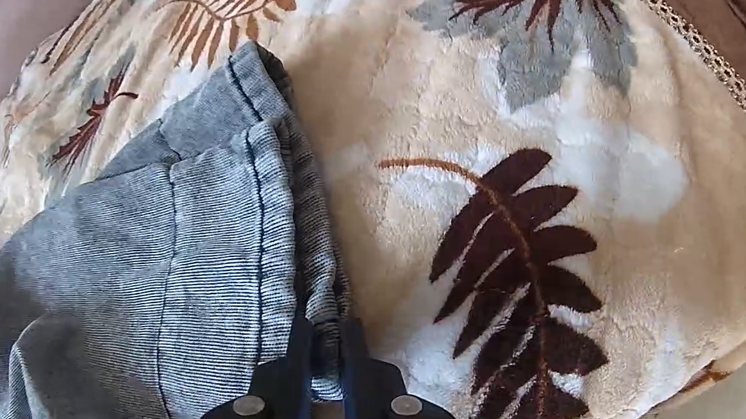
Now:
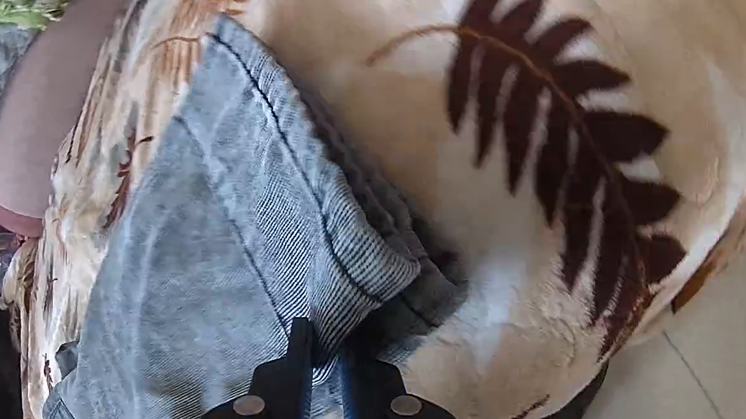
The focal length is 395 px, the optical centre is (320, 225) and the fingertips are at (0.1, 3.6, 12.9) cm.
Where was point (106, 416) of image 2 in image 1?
out of view
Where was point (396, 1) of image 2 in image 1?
[436, 116]
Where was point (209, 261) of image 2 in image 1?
[142, 271]
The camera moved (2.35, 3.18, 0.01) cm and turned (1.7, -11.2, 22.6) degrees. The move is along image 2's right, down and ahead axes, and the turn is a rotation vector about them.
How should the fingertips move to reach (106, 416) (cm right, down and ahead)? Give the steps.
In image 1: out of view, so can't triangulate
Depth ≈ 24.8 cm
Right of the camera ≈ -16.7 cm
Down from the camera ≈ 14.9 cm
From the fingertips = (right, down, depth) - fingertips = (-16.7, 14.9, 24.8) - (0.1, 3.6, 12.9) = (-16.8, 11.3, 11.9) cm
Would closing now pinch that exact spot? no
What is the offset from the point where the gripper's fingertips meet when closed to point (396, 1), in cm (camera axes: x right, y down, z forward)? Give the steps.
In image 1: (436, 116)
Lens distortion: too large to triangulate
Depth ≈ 13.9 cm
Right of the camera ≈ 3.0 cm
Down from the camera ≈ -9.0 cm
From the fingertips = (right, down, depth) - fingertips = (3.0, -9.0, 13.9) - (0.1, 3.6, 12.9) = (2.9, -12.6, 1.0) cm
Would closing now pinch that exact spot? no
